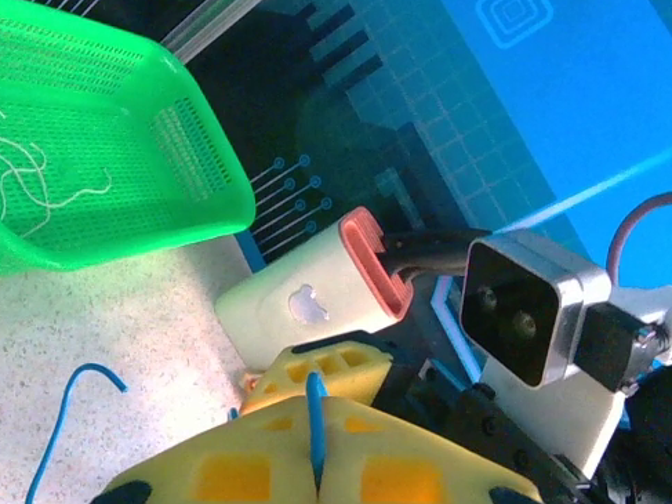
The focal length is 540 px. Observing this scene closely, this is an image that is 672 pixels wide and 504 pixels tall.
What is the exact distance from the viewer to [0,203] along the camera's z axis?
1.538 ft

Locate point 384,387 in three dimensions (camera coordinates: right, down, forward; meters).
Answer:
(0.018, 0.052, 0.210)

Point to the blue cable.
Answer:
(315, 408)

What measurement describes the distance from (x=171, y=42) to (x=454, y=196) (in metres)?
0.509

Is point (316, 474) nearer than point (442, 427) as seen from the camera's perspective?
Yes

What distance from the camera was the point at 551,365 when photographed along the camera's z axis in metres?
0.173

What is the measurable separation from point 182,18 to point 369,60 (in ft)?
1.008

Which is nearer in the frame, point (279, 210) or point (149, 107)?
point (149, 107)

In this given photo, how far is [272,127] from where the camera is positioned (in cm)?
82.0

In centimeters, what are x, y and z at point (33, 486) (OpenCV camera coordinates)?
(-22.2, 17.3, 38.9)

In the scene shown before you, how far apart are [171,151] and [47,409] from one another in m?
0.379

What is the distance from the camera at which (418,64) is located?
2.373 feet

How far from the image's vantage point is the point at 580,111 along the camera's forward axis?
25.80 inches

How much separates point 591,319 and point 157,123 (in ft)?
2.139

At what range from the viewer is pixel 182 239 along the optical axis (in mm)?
522

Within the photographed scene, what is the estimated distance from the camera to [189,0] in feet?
2.562

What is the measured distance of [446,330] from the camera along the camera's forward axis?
745 millimetres
